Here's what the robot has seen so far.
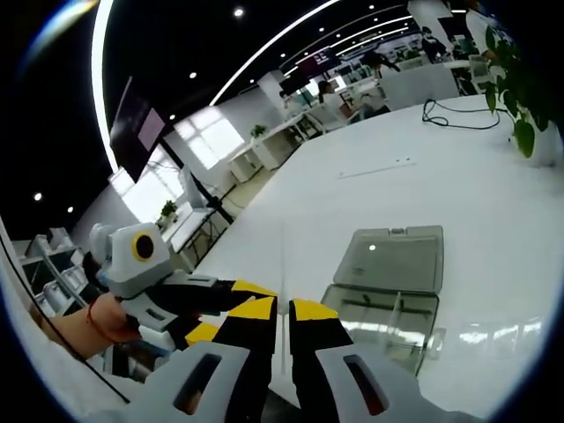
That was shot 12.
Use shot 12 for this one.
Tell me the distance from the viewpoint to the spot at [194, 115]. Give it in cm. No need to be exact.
450

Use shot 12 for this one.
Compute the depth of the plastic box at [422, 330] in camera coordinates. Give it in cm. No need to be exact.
15

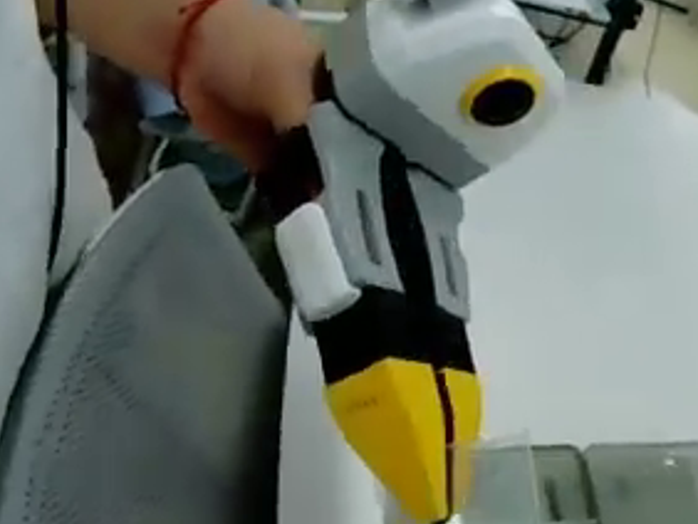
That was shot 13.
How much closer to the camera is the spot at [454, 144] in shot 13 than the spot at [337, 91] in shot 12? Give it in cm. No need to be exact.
198

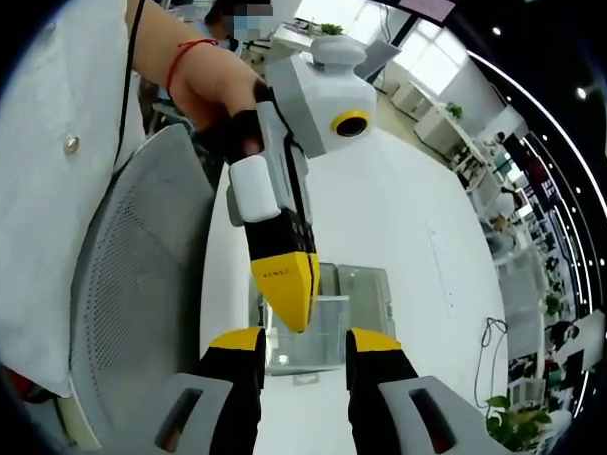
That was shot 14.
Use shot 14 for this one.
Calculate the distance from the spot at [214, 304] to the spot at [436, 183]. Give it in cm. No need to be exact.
91

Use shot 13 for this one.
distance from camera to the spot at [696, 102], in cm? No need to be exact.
247

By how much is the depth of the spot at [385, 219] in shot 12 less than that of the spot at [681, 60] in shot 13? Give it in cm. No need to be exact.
259

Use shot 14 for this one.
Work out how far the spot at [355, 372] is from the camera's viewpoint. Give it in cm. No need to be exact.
7

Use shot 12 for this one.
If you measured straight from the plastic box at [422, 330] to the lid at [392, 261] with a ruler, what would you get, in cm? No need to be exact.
12

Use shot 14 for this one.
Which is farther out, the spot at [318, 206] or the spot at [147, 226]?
spot at [318, 206]

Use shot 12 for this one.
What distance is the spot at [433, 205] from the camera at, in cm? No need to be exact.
27

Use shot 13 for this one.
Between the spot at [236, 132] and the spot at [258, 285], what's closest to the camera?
spot at [236, 132]

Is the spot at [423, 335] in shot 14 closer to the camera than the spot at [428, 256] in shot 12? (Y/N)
N.

